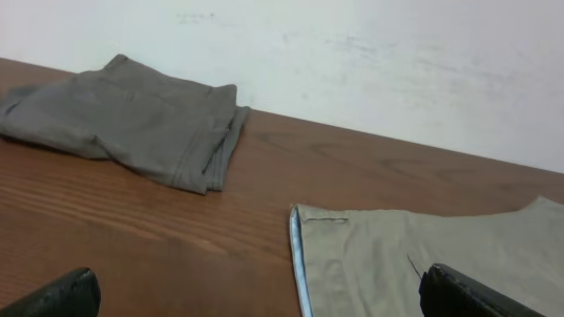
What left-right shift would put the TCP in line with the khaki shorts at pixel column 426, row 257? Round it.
I'd say 18 centimetres to the right.
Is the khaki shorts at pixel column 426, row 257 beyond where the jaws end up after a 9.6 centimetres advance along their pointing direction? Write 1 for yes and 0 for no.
1
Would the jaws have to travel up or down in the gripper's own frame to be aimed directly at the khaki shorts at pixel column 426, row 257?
It's down.
